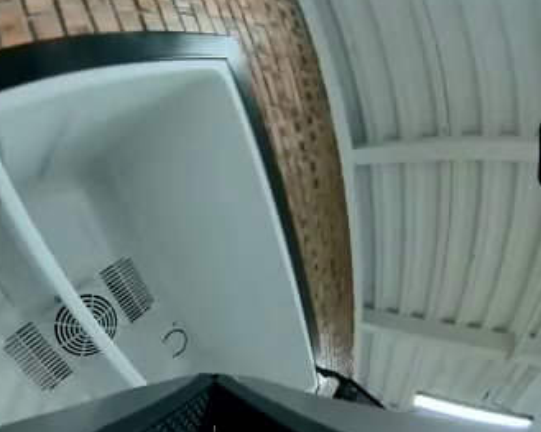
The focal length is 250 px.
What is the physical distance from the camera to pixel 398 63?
144.5cm

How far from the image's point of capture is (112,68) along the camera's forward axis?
3.88 inches

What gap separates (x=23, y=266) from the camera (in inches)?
6.86

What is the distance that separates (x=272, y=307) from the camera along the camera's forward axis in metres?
0.247

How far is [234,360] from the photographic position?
32.8 cm

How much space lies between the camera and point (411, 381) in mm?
2388

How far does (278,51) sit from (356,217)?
1.145 m

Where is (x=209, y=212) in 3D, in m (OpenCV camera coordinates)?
(-0.055, -0.004, 0.221)

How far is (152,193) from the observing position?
0.238 metres

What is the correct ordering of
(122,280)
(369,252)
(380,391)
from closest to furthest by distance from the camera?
(122,280), (369,252), (380,391)

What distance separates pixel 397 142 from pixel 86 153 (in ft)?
5.693

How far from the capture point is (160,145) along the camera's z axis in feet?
0.665

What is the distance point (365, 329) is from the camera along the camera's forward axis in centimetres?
223.7

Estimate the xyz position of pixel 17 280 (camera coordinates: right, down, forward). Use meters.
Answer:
(-0.260, 0.060, 0.167)

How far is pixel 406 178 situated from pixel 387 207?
10.63 inches

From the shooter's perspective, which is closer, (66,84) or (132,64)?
(66,84)

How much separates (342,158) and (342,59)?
0.725m

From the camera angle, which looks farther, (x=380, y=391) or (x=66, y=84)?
(x=380, y=391)

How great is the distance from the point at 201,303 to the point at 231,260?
104 millimetres

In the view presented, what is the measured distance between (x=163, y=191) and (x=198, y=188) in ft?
0.147

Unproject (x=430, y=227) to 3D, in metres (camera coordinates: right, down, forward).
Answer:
(1.187, 0.057, 1.769)

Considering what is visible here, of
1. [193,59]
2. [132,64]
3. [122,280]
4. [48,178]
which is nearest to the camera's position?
[132,64]
